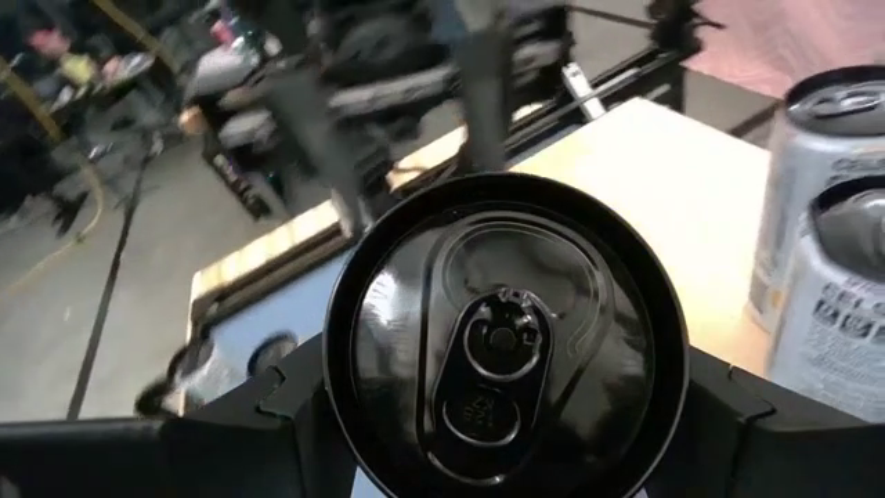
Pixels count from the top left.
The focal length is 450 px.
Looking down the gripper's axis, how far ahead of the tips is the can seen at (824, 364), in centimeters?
5.5 cm in the pointing direction.

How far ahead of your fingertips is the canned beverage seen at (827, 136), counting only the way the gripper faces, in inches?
Around 4.3 in to go.

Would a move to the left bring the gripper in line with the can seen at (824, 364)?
no

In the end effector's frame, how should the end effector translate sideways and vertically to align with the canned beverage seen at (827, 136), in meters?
It's 0.161 m right and 0.037 m up.

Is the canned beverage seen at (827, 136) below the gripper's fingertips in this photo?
No.

